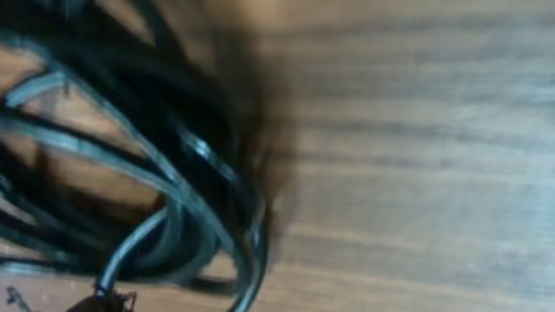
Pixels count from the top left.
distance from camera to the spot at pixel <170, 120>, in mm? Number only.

132

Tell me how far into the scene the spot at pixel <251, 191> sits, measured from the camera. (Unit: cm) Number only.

14.8

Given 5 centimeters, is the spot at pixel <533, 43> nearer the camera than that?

No.

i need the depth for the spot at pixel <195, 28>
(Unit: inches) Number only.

5.2

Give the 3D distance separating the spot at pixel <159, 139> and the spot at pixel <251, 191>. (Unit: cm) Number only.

2.8

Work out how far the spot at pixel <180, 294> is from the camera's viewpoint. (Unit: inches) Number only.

8.3

